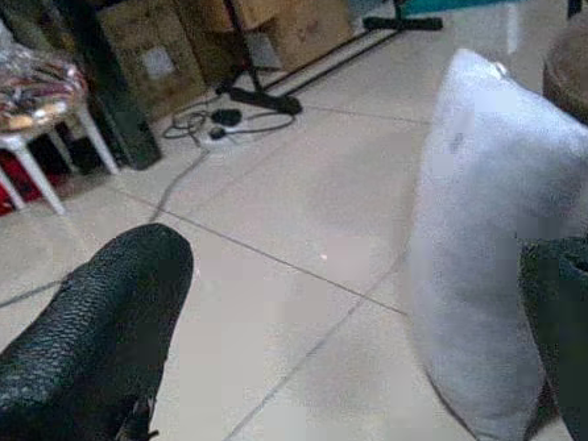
[request] Depth reading at the spot at x=401, y=348?
[reply] 31.7 in
[request] What depth does the camera see the spot at x=559, y=382 at?
[reply] 3.5 in
[request] which one is more distant the spot at x=549, y=433 or the spot at x=357, y=300
[reply] The spot at x=357, y=300
[request] Quick one: the spot at x=286, y=256 or the spot at x=85, y=375, which is farther out from the camera?
[reply] The spot at x=286, y=256
[request] Range to the spot at x=505, y=415?
[reply] 23.7 in
